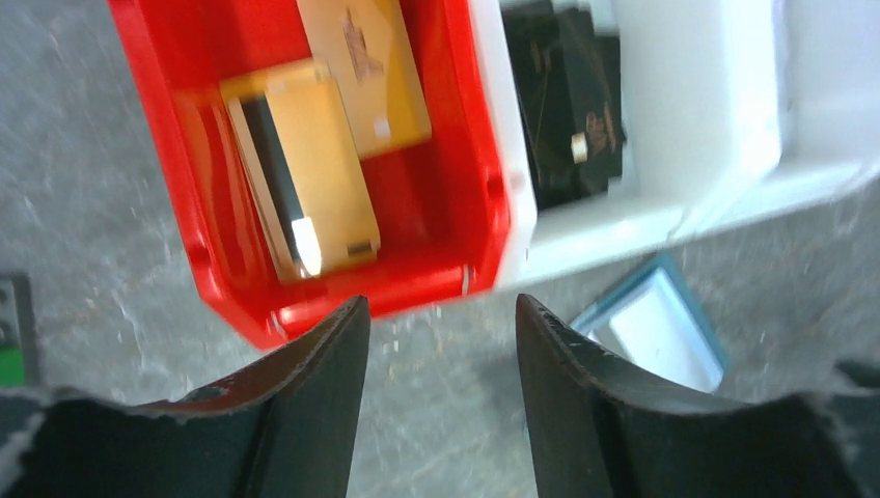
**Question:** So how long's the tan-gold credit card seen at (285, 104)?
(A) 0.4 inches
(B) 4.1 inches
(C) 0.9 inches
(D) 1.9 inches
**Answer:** B

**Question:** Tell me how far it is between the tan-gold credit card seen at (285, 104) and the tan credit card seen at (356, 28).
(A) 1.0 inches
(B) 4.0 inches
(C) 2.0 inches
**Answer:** C

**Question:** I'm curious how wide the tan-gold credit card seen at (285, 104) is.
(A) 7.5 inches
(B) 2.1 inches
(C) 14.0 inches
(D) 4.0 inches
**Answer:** B

